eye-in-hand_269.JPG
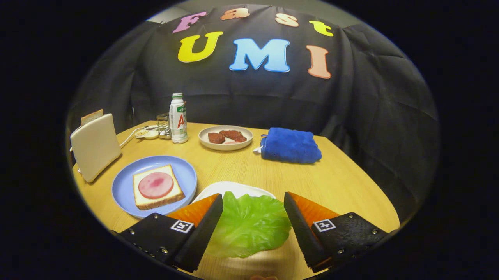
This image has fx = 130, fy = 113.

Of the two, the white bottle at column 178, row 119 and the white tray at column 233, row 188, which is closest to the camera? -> the white tray
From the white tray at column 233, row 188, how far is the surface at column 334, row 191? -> about 0.228 m
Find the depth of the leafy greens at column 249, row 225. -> about 0.121 m
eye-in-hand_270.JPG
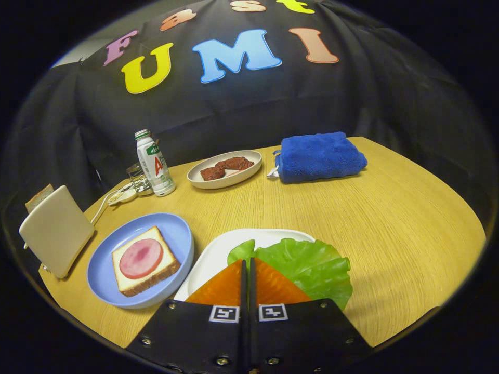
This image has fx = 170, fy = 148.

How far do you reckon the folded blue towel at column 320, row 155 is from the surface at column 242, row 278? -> about 0.281 m
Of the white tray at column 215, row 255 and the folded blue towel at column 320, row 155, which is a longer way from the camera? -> the folded blue towel
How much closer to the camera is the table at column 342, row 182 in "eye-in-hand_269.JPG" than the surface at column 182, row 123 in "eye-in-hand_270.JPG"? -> 0.410 m
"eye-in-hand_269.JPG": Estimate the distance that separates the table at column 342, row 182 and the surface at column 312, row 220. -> about 0.270 m
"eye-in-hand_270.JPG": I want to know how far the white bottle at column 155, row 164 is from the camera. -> about 0.381 m
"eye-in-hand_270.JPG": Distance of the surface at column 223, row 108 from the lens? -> about 0.638 m
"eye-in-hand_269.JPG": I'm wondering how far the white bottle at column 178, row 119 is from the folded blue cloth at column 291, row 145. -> about 0.383 m
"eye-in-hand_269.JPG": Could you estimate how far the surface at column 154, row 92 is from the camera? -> about 0.647 m
